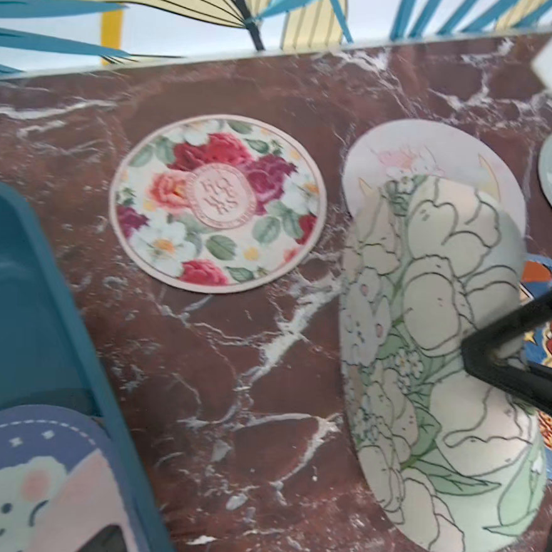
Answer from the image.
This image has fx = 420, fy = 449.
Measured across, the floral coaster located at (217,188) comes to 17.9 cm.
